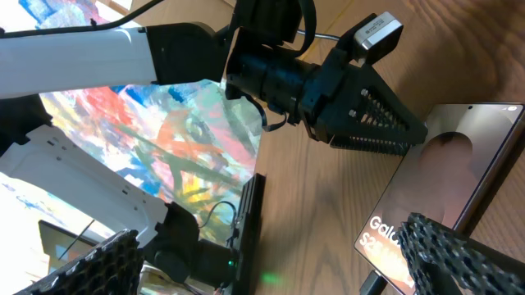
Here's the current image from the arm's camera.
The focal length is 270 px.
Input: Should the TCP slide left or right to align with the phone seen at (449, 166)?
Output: Right
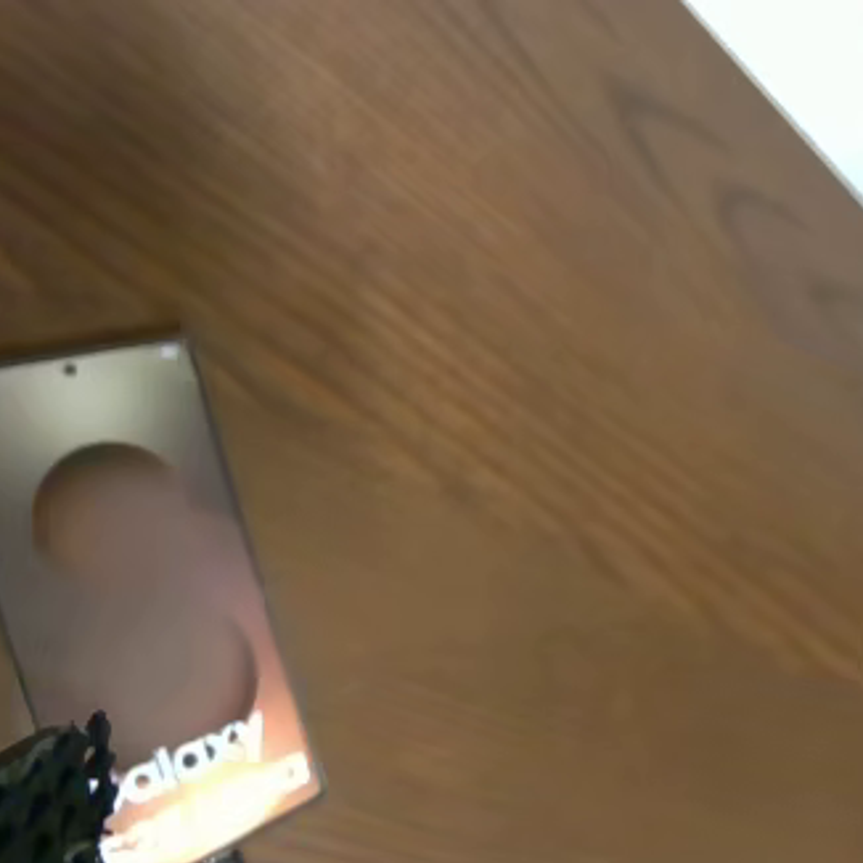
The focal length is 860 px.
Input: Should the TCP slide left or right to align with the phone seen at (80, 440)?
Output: Left
